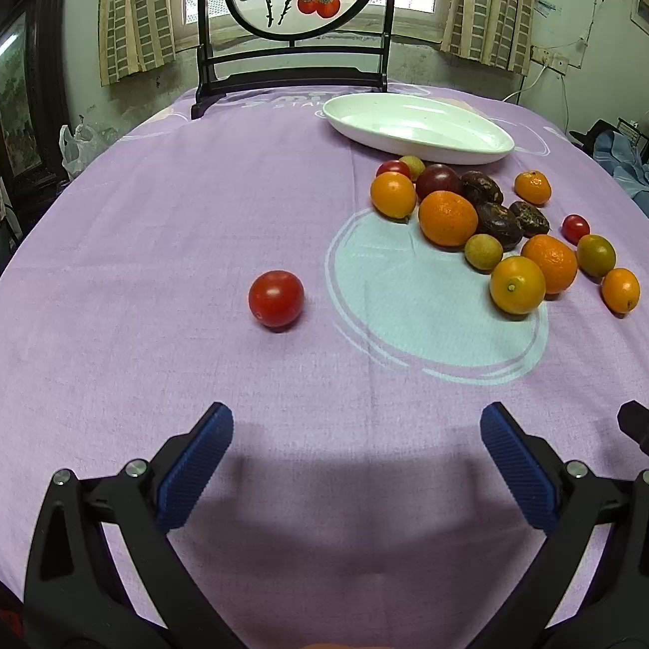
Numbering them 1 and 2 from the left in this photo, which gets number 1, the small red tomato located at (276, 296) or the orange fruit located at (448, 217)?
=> the small red tomato
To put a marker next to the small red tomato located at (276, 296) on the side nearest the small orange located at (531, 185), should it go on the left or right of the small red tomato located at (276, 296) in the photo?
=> right
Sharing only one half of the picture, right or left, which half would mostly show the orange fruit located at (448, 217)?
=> right
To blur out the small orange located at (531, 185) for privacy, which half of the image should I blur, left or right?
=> right
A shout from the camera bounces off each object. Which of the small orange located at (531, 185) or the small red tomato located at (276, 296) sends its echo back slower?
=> the small orange
